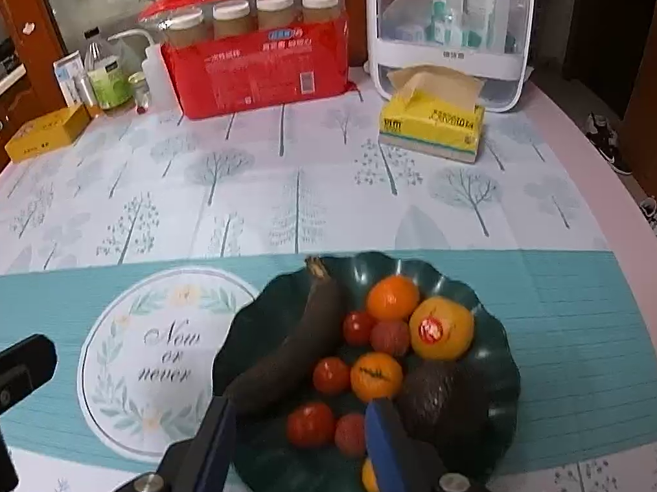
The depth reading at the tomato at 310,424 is 26.5 cm.
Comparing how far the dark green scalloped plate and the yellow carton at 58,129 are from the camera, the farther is the yellow carton.
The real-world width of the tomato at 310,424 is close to 3.3 cm.
